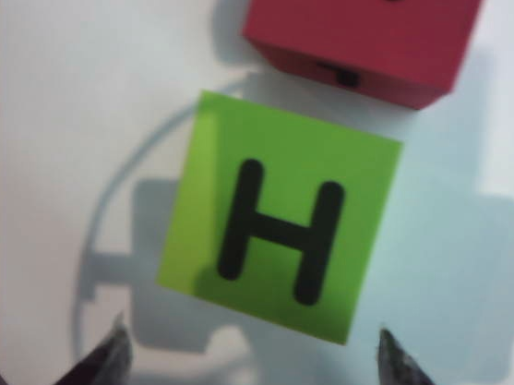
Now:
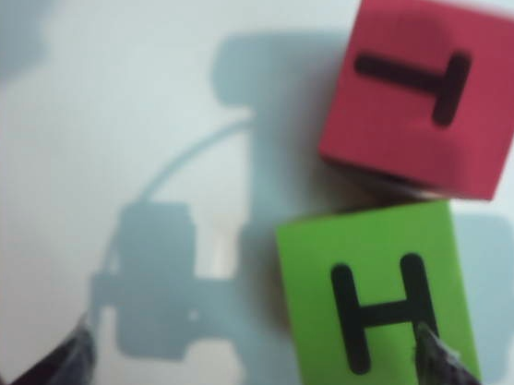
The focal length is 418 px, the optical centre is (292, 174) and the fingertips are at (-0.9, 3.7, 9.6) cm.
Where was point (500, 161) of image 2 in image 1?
[459, 45]
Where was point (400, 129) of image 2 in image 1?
[339, 6]
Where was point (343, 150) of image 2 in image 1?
[272, 34]
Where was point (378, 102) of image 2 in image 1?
out of view
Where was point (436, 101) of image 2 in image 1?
out of view
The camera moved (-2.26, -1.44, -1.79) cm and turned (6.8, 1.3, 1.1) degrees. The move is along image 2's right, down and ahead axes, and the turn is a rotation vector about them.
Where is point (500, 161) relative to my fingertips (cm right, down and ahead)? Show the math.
In image 1: (459, 45)
Lens distortion: small
With the camera's turn undone = (459, 45) rotated by (-6.8, -1.3, -1.1) degrees = (442, 96)
Shift in y = 96 − 161 = -65 px
Pixels from centre = 96 − 174 = -78 px
Depth = (focal length × move down − pixels from centre × move ahead) / shift = (418 × (-1.44) − (-78) × (-1.79)) / (-65) = (-601.92 − 139.62) / (-65) = -741.54 / (-65) = 11.4 cm
Right of the camera = (x − centre x) × depth / focal length = (500 − 292) × 11.4 / 418 = 5.7 cm
Down from the camera = (y − centre y) × depth / focal length = (161 − 174) × 11.4 / 418 = -0.4 cm
From the fingertips = (right, down, depth) − fingertips = (5.7, -0.4, 11.4) − (-0.9, 3.7, 9.6) = (6.6, -4.1, 1.8) cm
Would closing now pinch that exact spot? no
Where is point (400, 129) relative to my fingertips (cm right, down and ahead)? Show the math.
In image 1: (339, 6)
Lens distortion: small
With the camera's turn undone = (339, 6) rotated by (-6.8, -1.3, -1.1) degrees = (325, 61)
Shift in x = 325 − 400 = -75 px
Pixels from centre = 325 − 292 = 33 px
Depth = (focal length × move right − pixels from centre × move ahead) / shift = (418 × (-2.26) − 33 × (-1.79)) / (-75) = (-944.68 − (-59.07)) / (-75) = -885.61 / (-75) = 11.8 cm
Right of the camera = (x − centre x) × depth / focal length = (400 − 292) × 11.8 / 418 = 3.0 cm
Down from the camera = (y − centre y) × depth / focal length = (129 − 174) × 11.8 / 418 = -1.3 cm
From the fingertips = (right, down, depth) − fingertips = (3.0, -1.3, 11.8) − (-0.9, 3.7, 9.6) = (3.9, -5.0, 2.2) cm
Would closing now pinch that exact spot? no
